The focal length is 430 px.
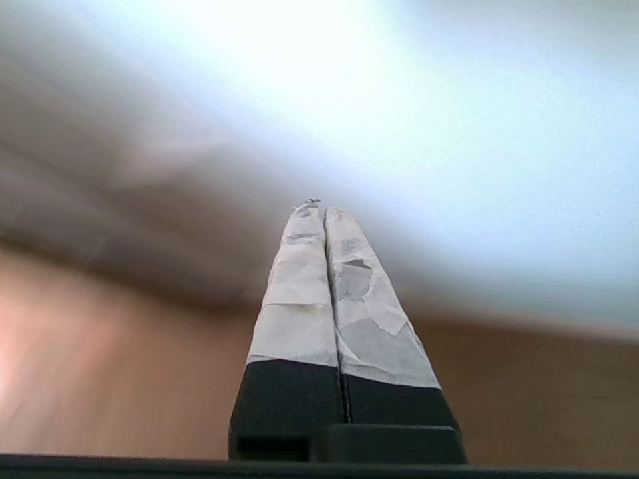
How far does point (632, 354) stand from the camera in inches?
29.32

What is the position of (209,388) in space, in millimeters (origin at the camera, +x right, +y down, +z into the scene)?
(-300, 404, 1132)

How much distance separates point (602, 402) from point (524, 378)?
0.116 m

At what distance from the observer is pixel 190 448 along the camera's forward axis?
1094 millimetres

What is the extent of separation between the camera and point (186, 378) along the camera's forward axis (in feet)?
3.861

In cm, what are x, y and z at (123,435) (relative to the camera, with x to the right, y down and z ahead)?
(-58.7, 58.7, 122.3)

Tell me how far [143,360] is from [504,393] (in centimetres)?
100.7

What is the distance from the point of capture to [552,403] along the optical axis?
0.772m

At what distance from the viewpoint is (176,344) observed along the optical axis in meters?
1.240

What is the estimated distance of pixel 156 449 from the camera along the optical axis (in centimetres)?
114.5

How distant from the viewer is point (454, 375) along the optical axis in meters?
0.861

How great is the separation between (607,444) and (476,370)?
21.8 cm

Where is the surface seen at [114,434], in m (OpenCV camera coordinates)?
(-0.622, 0.594, 1.240)

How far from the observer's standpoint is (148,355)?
1281 mm

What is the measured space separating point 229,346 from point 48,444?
79.5cm

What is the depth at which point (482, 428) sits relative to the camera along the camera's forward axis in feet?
2.646
